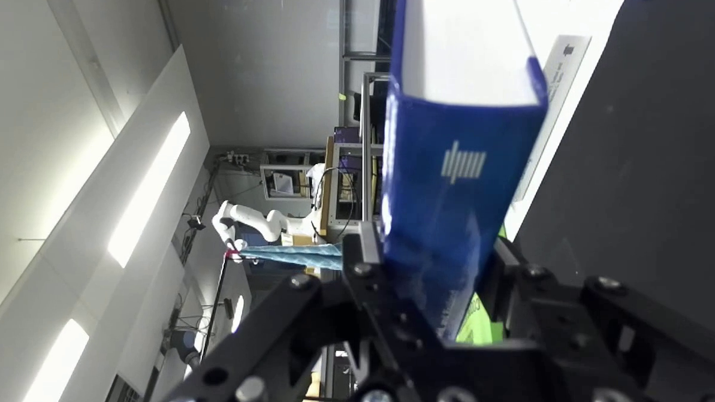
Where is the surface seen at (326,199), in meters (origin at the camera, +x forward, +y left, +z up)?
(2.705, 0.204, 0.008)

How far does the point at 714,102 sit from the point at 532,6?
11.92 inches

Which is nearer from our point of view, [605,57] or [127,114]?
[605,57]

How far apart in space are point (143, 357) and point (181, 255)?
40.09 inches

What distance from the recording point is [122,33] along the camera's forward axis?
3.169 meters

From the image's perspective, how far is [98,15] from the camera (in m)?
2.874

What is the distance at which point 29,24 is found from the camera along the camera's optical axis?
2305 millimetres

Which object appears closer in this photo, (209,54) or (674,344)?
(674,344)

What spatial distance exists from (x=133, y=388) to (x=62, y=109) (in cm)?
210.3

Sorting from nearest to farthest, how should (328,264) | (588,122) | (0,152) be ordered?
1. (588,122)
2. (328,264)
3. (0,152)

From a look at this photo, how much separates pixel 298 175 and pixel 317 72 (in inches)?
49.81

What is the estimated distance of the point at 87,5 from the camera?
2767 millimetres

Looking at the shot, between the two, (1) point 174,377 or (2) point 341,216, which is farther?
(1) point 174,377

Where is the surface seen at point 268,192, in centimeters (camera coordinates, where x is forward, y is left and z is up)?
(499.2, 109.0, 11.1)

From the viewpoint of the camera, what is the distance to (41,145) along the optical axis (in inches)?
95.65

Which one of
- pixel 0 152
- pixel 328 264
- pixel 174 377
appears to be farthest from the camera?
pixel 174 377

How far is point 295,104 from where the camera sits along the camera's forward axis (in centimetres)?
439.3

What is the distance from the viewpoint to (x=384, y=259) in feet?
0.435

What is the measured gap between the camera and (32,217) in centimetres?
236.7

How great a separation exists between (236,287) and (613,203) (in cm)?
512.3

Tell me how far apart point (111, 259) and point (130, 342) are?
0.916m

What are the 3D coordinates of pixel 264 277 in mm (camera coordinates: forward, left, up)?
(5659, 1292, -1057)

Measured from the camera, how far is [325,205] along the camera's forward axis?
105.32 inches
